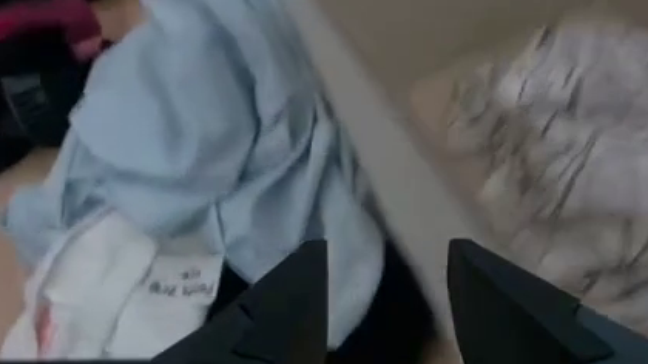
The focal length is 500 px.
What's the distance to pixel (99, 353) from the camera position?
=> 326mm
How far away from the viewer does pixel (519, 313) sit?
=> 71mm
Find which of pixel (158, 16) and pixel (425, 17) lies farther from the camera.
=> Pixel (425, 17)
Is it the case that pixel (130, 352) lies farther from the camera than pixel (406, 37)?
=> No
What's the spatial distance between pixel (99, 353) and pixel (158, 16)?
=> 217mm
Give me the depth of pixel (141, 47).
=> 355mm
